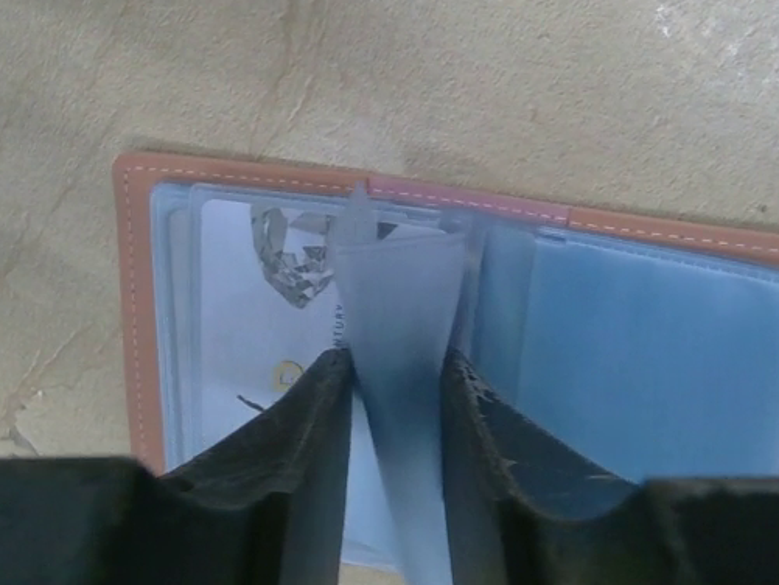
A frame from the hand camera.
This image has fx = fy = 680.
Which is horizontally closer to the image's right edge, the upright pale blue inner leaf seen at (x=401, y=290) or the pale credit card seen at (x=246, y=321)?

The upright pale blue inner leaf.

To switch this shot from landscape to portrait, suppose you rotate it a quarter turn to the right, clockwise. Would the pale credit card seen at (x=246, y=321) then sit above or below the upright pale blue inner leaf seen at (x=401, y=290)?

Above.

